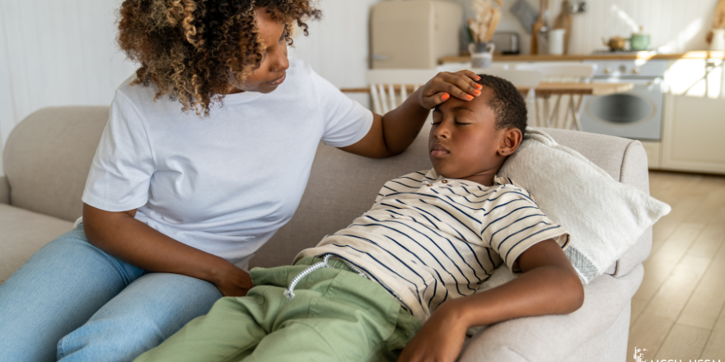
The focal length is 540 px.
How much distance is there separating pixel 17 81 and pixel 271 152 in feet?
6.74

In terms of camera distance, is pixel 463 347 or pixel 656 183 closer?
pixel 463 347

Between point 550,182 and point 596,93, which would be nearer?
point 550,182

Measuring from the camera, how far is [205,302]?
107 cm

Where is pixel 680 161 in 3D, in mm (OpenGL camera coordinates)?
(2369, 144, -4031)

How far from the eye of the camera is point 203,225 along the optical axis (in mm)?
1147

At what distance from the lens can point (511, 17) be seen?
4824 mm

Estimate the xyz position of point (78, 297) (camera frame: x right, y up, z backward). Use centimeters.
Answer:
(-55, -23, -106)

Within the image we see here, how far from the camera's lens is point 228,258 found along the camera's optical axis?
1201 mm

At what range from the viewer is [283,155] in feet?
3.79

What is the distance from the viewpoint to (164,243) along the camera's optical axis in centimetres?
108

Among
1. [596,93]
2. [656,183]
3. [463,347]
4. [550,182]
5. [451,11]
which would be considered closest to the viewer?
[463,347]

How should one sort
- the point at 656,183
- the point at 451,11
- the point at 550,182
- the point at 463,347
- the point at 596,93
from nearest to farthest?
the point at 463,347 < the point at 550,182 < the point at 596,93 < the point at 656,183 < the point at 451,11

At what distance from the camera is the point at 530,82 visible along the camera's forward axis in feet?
7.99

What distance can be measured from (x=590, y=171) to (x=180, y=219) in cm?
83

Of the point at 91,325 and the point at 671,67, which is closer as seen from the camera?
the point at 91,325

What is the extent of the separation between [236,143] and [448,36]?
3839mm

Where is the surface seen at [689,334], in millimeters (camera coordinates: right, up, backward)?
(1072, -504, -1777)

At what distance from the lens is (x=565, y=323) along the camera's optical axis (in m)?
0.82

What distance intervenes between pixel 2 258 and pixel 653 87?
4074 mm

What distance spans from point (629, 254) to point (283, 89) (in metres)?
0.77

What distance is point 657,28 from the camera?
4.29 m

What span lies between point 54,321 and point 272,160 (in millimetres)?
509
